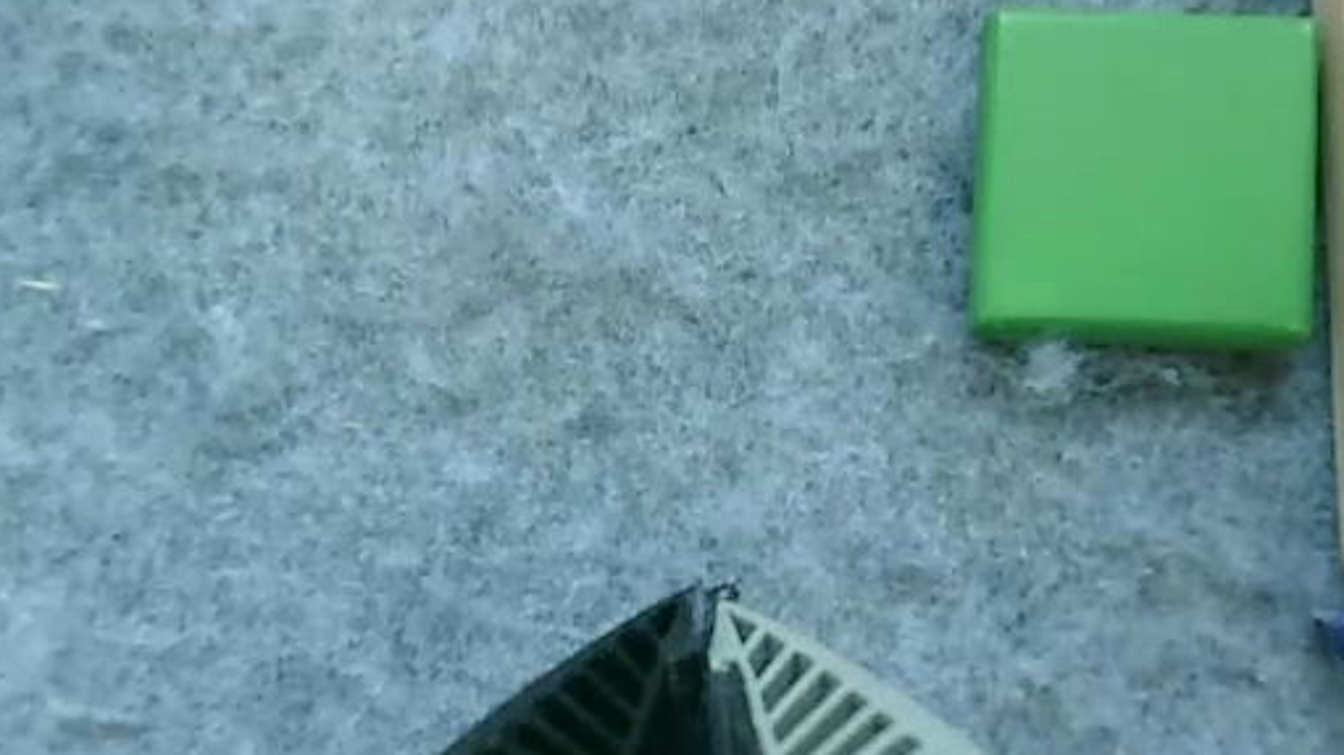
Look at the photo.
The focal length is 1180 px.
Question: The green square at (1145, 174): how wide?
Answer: ~3.5 cm

